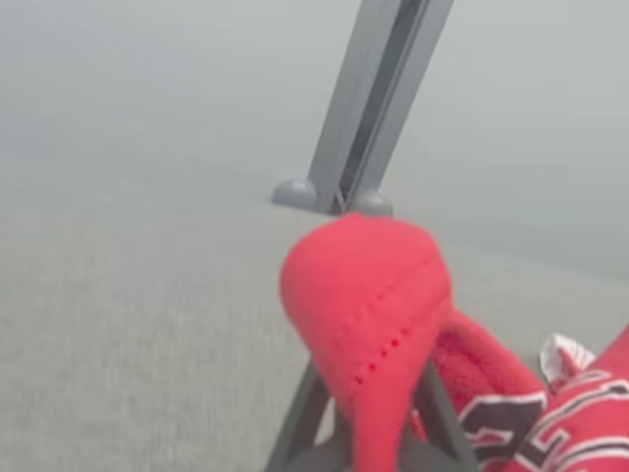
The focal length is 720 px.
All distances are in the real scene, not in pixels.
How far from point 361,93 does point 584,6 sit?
8.03 inches

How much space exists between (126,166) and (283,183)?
0.140m

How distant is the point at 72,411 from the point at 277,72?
44.1 cm

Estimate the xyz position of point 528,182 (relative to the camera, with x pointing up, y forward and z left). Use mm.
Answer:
(51, 702, -210)

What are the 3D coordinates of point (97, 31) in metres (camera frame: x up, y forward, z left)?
(0.162, 0.596, 0.172)

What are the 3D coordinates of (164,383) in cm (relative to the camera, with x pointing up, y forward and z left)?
(-5.0, 24.6, 5.0)

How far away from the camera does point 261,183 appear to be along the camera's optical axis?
2.243ft

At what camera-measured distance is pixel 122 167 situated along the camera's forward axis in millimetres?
668

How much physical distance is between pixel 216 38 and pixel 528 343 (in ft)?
1.280

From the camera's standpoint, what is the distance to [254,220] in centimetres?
35.9

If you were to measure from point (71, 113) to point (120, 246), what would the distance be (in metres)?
0.366

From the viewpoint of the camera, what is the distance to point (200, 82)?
62.5cm

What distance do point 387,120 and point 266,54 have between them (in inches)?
4.98

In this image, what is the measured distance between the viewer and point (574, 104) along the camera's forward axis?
65.5cm

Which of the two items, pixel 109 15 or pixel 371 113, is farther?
pixel 371 113

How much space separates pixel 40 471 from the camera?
206 millimetres

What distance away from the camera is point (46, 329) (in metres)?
0.254

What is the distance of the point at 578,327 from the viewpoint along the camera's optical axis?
14.02 inches

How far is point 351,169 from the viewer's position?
0.696 metres
